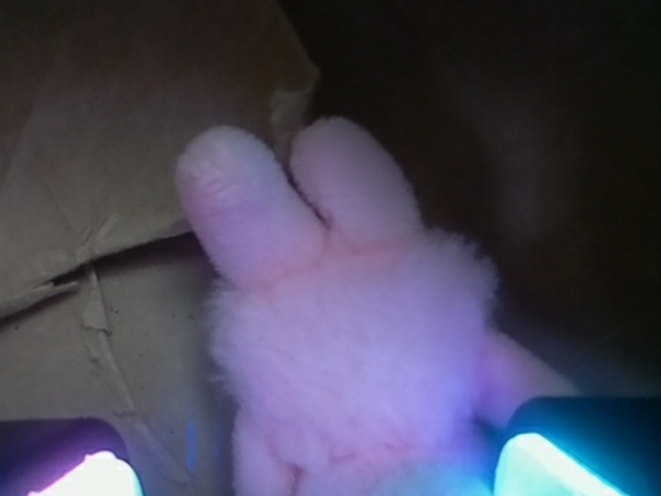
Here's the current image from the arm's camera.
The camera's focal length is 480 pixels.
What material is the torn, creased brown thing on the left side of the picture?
Cardboard or brown paper
Is the point at <204, 31> more remote from the camera than the point at <504, 398>? (yes/no)
Yes.
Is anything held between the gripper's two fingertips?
Nothing is clearly gripped
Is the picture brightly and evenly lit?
No, it's dim with coloured light
